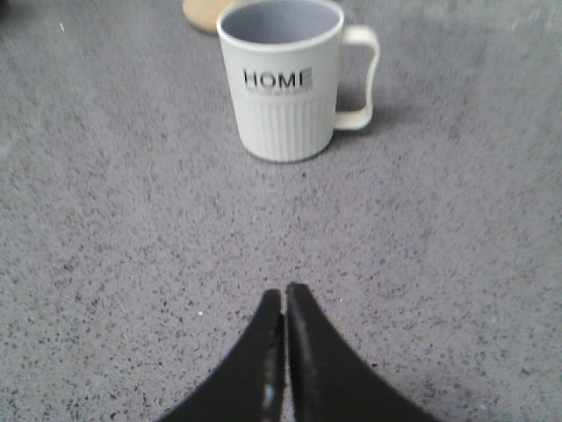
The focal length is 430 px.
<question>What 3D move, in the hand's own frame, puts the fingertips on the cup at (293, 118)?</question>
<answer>0.008 m to the right, then 0.023 m up, then 0.189 m forward</answer>
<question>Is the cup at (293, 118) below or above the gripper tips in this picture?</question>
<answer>Above</answer>
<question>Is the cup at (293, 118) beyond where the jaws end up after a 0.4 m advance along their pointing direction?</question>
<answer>No</answer>
